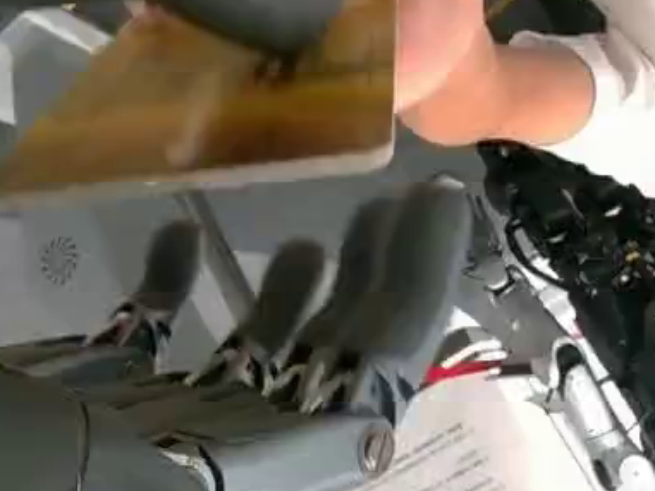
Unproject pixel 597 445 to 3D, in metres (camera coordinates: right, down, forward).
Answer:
(0.604, 0.449, 1.666)

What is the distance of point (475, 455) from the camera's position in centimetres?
707.4

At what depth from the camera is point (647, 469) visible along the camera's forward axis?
5.334ft

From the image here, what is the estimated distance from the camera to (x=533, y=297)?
5.959 feet

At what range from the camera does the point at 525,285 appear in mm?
1829

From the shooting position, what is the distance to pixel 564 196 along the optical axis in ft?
6.222

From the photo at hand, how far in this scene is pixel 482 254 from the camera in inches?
74.36

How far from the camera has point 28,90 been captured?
58.73 inches

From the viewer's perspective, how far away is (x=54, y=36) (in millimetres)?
1571

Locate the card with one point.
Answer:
(196, 107)
